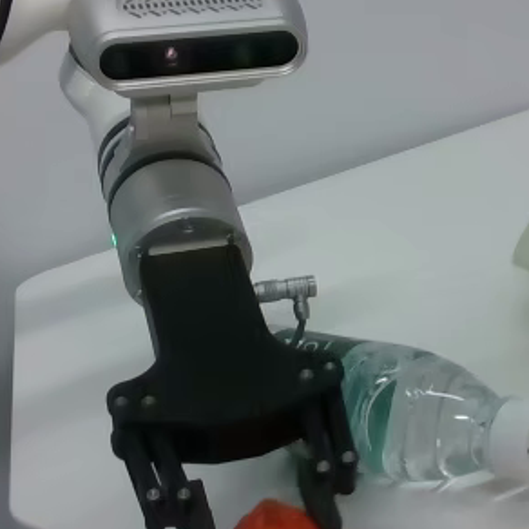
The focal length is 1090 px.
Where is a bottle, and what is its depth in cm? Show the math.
Location: (428, 421)
Edge pixels: (417, 480), (436, 355)
Size in pixels = sqrt((436 - 417)^2 + (480 - 355)^2) = 126 px
Physical size ≈ 5.5 cm
Distance from the camera = focal length * physical size / size in pixels = 1090 * 5.5 / 126 = 47.6 cm
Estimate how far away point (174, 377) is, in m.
0.398
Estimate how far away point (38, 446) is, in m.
0.627
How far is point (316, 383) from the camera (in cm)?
40.0
